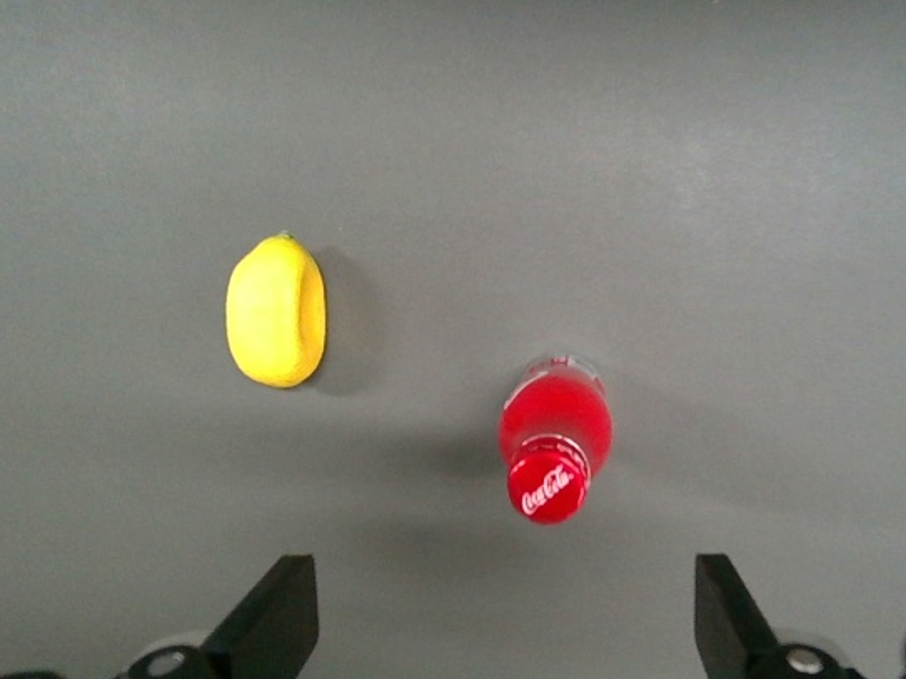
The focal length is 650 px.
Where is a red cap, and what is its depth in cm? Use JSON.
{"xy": [548, 474], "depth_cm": 20.8}
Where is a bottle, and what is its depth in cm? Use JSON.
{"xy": [554, 432], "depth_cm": 22.7}
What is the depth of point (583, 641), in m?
0.405
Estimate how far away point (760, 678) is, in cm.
9.2
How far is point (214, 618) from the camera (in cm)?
41.4
